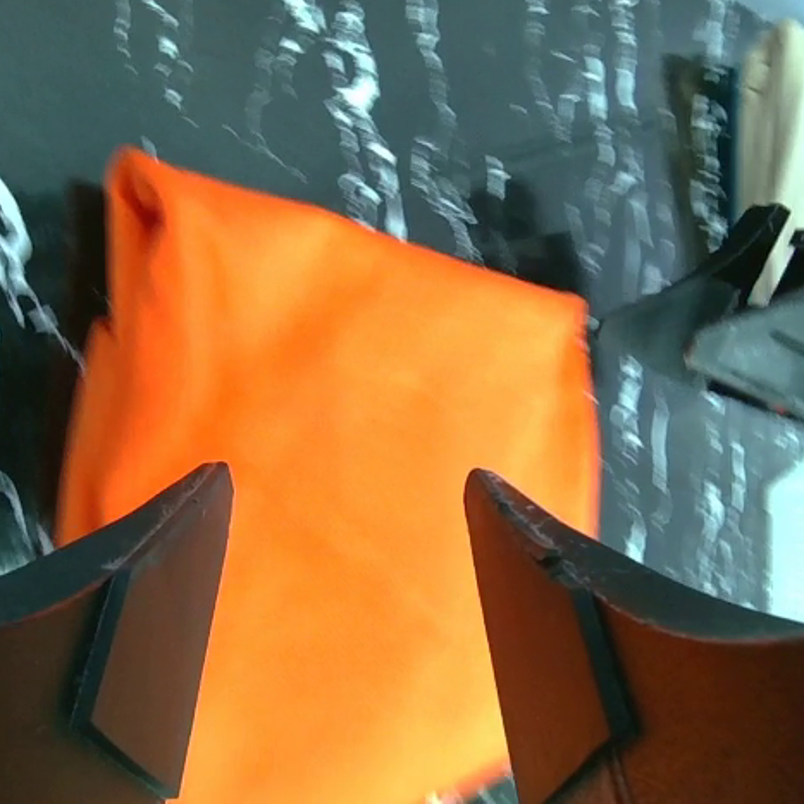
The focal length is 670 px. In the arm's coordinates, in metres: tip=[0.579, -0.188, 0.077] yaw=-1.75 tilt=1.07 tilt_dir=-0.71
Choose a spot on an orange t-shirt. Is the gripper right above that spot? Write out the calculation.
Orange t-shirt: at (355, 365)
Where the gripper would land: (227, 464)
Error right in the image ≈ 0.044 m
Error up in the image ≈ 0.028 m
Image right, in the arm's axes = (cos(yaw), sin(yaw)) = (cos(-1.75), sin(-1.75)) = (-0.178, -0.984)
Image up, in the arm's axes = (-sin(yaw), cos(yaw)) = (0.984, -0.178)
Move = error right × image right + error up × image up = 0.044 × (-0.178, -0.984) + 0.028 × (0.984, -0.178) = (0.020, -0.048) m
New position = tip + move = (0.579, -0.188) + (0.020, -0.048) = (0.599, -0.236) m
Distance to move = √(0.020² + (-0.048)²) = 0.052 m
Lined up (within 0.02 m)? 0.052 ≥ 0.02, so no
